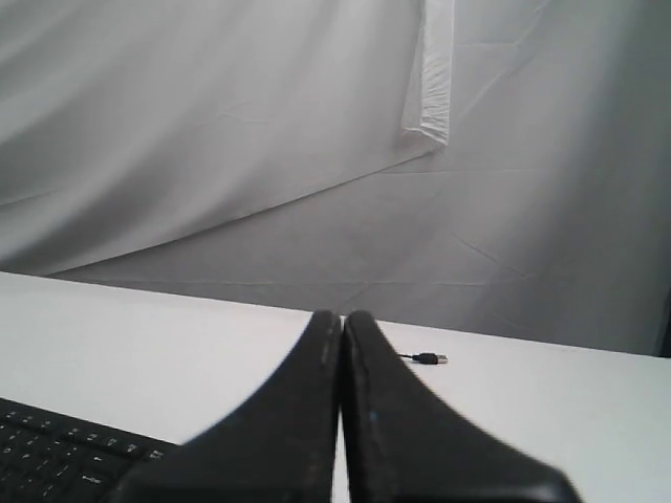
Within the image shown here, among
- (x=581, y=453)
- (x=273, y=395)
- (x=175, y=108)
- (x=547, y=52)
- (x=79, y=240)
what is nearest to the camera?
(x=273, y=395)

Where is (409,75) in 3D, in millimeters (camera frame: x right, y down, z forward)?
(136, -283, 951)

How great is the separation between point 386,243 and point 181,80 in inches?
21.15

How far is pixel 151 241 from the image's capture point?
1.18m

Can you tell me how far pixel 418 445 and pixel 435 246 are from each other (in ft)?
3.17

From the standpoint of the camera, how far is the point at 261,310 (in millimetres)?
730

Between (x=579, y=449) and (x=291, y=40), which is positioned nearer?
(x=579, y=449)

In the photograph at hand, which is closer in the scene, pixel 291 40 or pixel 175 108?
pixel 291 40

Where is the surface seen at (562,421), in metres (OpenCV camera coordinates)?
(0.221, 0.186, 0.506)

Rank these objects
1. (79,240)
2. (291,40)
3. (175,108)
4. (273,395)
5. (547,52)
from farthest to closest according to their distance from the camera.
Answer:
(79,240) > (175,108) > (291,40) > (547,52) > (273,395)

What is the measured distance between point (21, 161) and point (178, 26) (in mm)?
511

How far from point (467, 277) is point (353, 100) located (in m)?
0.41

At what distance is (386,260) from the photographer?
3.426 feet

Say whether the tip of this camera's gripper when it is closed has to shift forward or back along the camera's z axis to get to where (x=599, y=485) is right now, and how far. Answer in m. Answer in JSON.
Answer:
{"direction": "forward", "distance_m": 0.305}

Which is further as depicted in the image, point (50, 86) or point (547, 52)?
point (50, 86)

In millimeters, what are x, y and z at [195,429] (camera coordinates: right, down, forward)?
(-128, 182, 476)

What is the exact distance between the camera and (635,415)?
20.58 inches

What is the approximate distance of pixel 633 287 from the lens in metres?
0.93

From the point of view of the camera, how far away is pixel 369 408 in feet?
0.25

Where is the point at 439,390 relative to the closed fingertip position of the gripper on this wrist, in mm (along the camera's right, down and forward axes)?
(109, 136, 430)

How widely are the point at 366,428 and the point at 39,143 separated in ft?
4.36

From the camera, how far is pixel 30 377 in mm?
545

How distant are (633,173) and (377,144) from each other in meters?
0.45

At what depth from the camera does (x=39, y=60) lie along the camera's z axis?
1.14 m

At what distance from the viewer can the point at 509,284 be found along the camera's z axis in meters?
0.98

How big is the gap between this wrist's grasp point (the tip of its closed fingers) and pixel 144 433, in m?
0.41

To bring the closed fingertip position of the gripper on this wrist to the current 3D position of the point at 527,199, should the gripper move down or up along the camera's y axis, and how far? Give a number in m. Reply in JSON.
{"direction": "up", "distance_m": 0.089}
